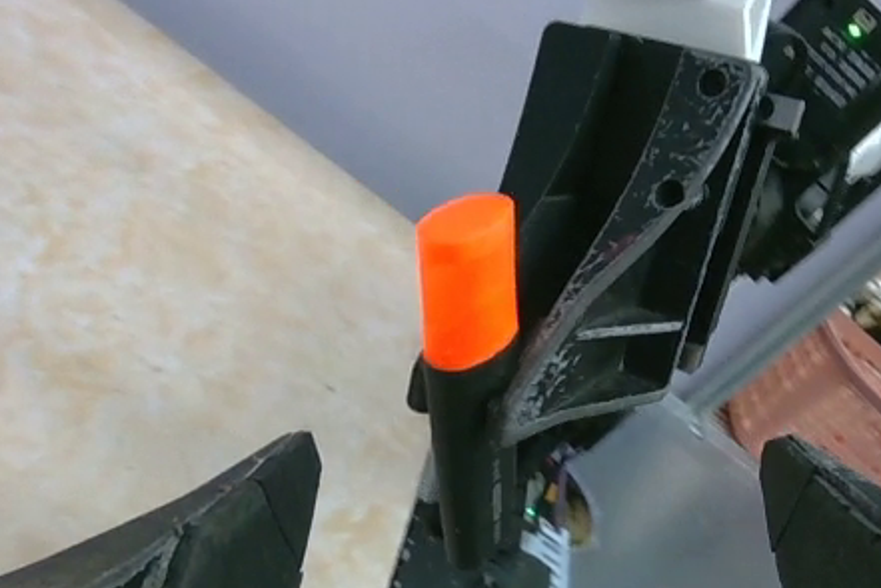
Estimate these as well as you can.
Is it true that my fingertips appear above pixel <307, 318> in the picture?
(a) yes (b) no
b

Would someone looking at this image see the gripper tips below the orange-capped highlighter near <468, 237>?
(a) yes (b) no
a

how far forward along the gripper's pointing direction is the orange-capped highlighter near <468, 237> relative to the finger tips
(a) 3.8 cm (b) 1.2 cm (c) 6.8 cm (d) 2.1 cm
a

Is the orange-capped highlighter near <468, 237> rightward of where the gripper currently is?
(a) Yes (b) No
b

